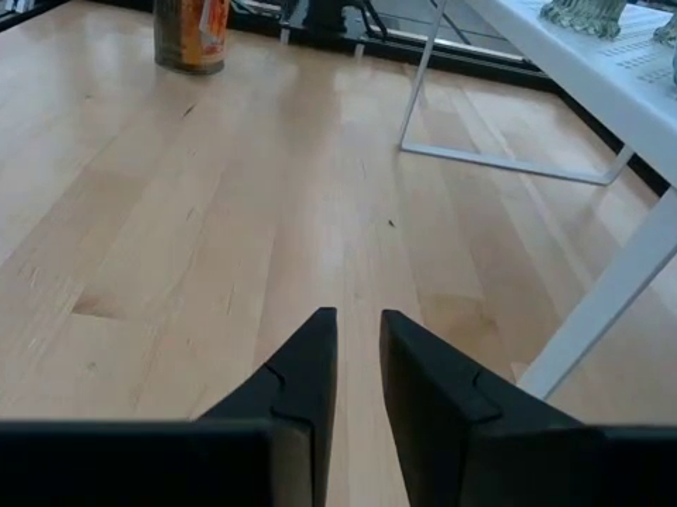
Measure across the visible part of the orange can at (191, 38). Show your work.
True span: about 7.6 cm
Opposite edges: (154, 38), (226, 38)
Span in pixels = 226 - 154 = 72 px
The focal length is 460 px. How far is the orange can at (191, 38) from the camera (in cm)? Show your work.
Distance = focal length * true span / span in pixels = 460 * 7.6 / 72 = 48.6 cm
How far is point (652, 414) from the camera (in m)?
0.248
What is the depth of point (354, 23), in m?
0.674
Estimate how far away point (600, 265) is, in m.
0.352
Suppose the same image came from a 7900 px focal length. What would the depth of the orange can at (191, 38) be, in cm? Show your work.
Distance = focal length * true span / span in pixels = 7900 * 7.6 / 72 = 833.9 cm
